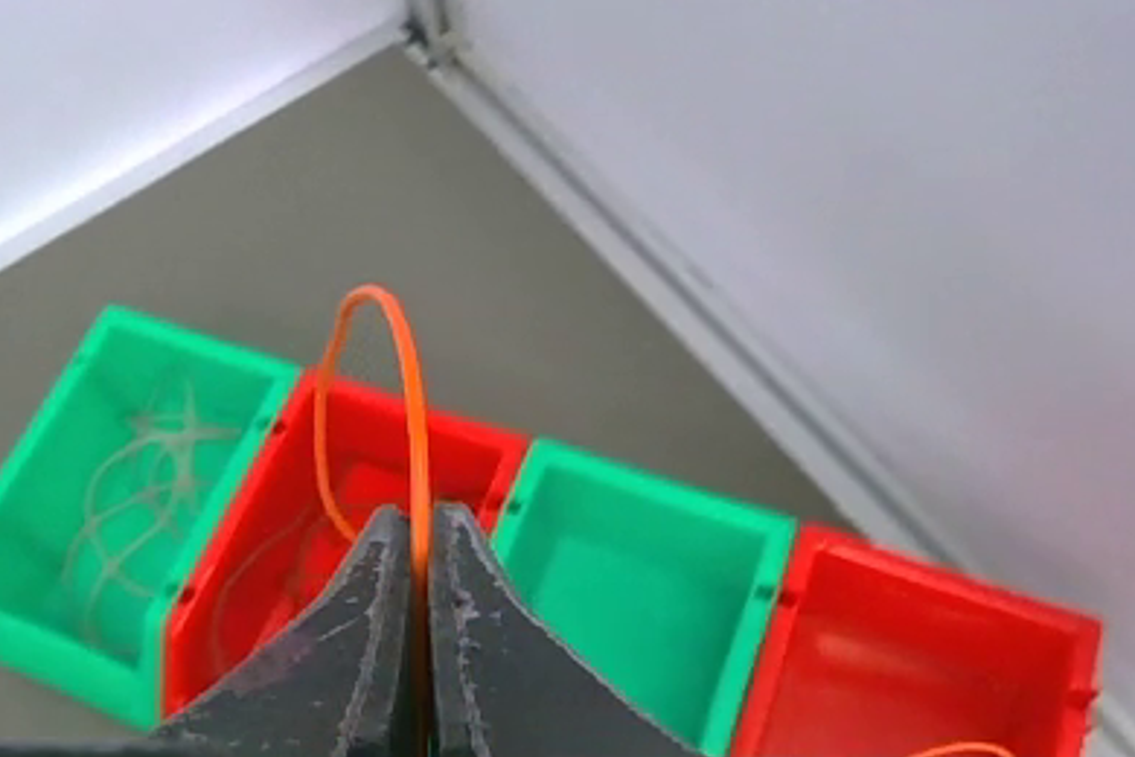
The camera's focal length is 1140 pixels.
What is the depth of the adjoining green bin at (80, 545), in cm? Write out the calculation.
Real span: about 18.3 cm
Edges: (37, 676), (179, 328)
Apparent span = sqrt((179 - 37)^2 + (676 - 328)^2) = 376 px
Depth = focal length * real span / apparent span = 1140 * 18.3 / 376 = 55.5 cm
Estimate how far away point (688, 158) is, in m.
0.603
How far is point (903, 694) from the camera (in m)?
0.511
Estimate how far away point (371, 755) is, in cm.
7.3
